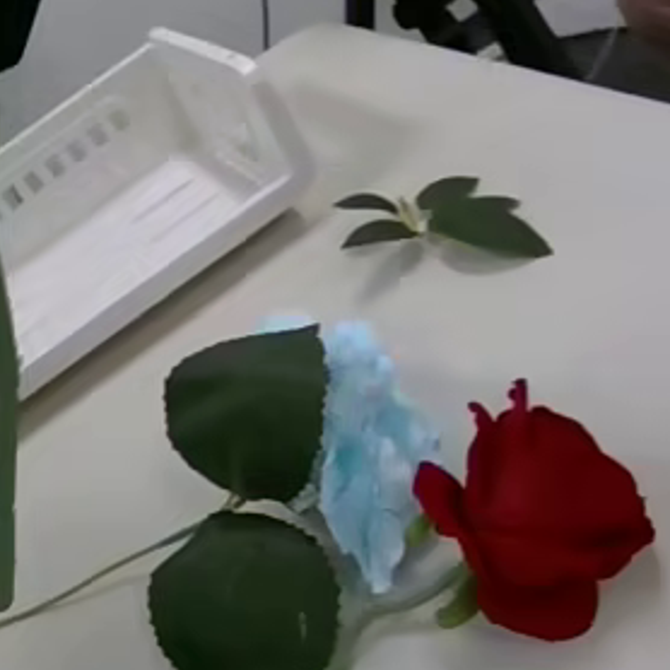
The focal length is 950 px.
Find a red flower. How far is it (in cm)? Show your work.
Location: (541, 514)
Edges: (467, 592), (592, 439)
Size in the image = √((592 - 467)² + (592 - 439)²) = 198 px
Actual size ≈ 7.7 cm
Depth = focal length × actual size / size in the image = 950 × 7.7 / 198 = 36.9 cm
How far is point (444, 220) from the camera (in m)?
0.615
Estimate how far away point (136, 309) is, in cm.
70.2
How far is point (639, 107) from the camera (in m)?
0.608
